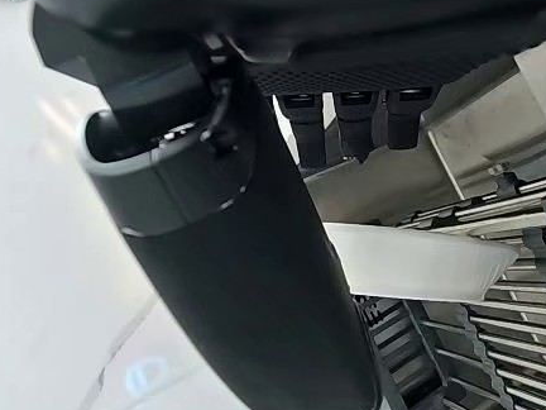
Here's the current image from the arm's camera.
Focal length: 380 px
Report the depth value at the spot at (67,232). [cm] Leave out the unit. 48.1
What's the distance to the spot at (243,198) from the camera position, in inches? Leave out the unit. 2.3
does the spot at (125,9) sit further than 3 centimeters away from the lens yes
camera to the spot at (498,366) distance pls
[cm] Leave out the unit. 31.7
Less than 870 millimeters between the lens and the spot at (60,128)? yes
